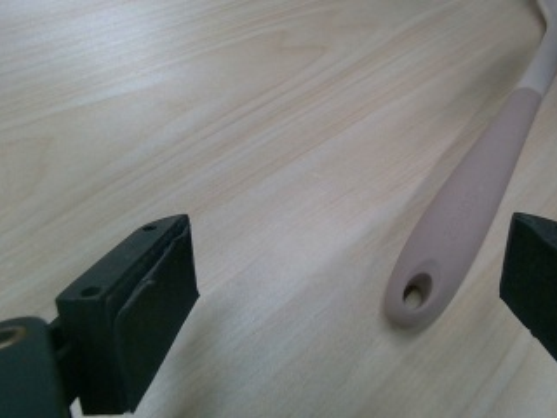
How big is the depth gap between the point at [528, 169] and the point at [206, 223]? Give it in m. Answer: 0.024 m
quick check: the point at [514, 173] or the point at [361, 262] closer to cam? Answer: the point at [361, 262]
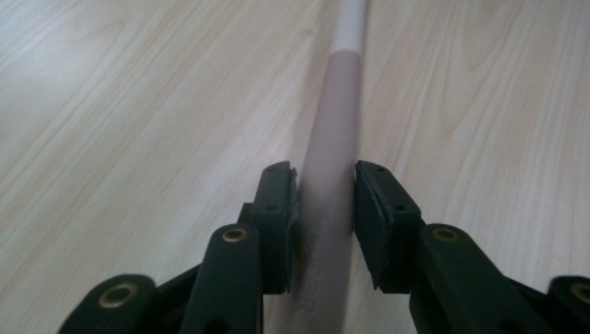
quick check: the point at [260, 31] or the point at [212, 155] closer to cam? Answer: the point at [212, 155]
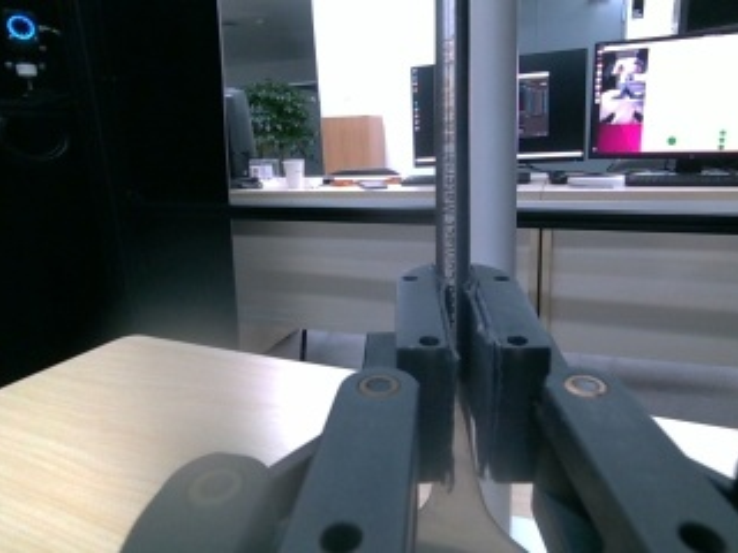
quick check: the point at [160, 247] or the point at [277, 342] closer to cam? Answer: the point at [160, 247]
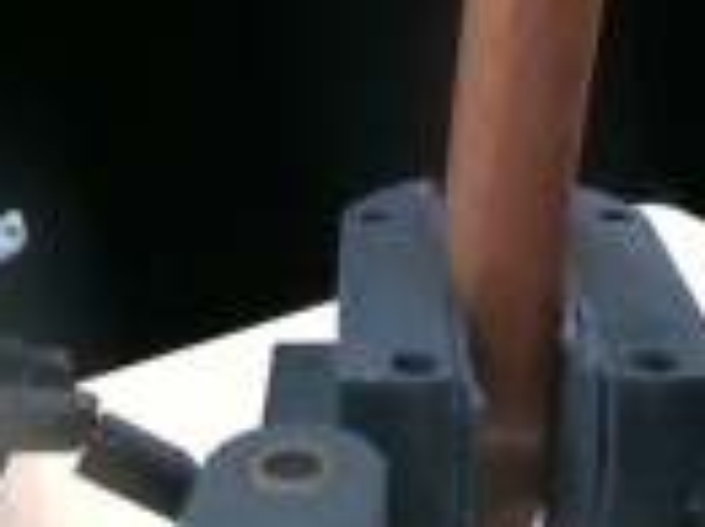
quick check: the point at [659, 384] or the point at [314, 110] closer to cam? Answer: the point at [659, 384]
